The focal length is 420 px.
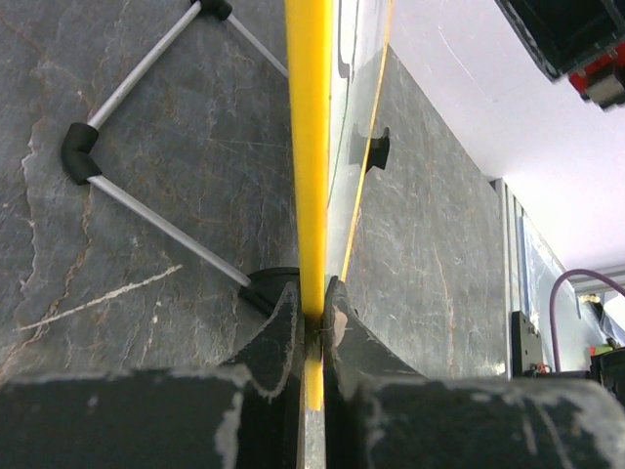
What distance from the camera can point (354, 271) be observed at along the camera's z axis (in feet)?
0.964

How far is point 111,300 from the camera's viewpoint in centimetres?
17.2

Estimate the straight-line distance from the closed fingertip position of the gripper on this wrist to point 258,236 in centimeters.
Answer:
9.7

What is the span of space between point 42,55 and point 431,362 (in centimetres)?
31.7

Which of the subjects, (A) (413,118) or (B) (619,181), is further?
(B) (619,181)

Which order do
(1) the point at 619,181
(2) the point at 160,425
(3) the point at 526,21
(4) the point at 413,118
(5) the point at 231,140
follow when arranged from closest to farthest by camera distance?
(2) the point at 160,425 → (3) the point at 526,21 → (5) the point at 231,140 → (4) the point at 413,118 → (1) the point at 619,181

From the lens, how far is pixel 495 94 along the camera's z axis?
50.9 centimetres

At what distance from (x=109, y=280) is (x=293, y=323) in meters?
0.106

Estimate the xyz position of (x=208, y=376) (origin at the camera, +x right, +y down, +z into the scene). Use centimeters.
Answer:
(-0.8, 1.1, 3.4)

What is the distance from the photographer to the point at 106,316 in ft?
0.554

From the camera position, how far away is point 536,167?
582 millimetres

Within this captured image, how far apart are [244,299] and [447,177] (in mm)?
322

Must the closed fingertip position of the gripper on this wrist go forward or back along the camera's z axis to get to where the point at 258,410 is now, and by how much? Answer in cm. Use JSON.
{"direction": "back", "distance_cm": 10.9}

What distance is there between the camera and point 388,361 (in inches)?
3.16

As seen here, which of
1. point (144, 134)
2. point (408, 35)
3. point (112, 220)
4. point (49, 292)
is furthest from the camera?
point (408, 35)

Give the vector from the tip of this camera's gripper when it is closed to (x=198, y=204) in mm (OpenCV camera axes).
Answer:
(-58, -34, 66)

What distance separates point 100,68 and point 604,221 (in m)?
0.702

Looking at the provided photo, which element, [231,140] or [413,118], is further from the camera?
[413,118]

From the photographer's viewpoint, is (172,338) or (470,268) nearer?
(172,338)

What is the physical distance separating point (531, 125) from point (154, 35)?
18.78 inches

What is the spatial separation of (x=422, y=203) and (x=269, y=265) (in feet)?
0.696

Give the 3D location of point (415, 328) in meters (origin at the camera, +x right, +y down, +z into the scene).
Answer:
(0.081, 0.075, 0.332)

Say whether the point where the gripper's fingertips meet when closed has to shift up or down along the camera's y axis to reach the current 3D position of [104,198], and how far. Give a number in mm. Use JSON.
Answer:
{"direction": "up", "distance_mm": 34}

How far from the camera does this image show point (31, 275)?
0.504 feet

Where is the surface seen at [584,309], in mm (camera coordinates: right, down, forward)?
(498, 137, 757)

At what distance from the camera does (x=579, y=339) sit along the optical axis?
2.231 ft

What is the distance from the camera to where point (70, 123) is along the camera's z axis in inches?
7.03
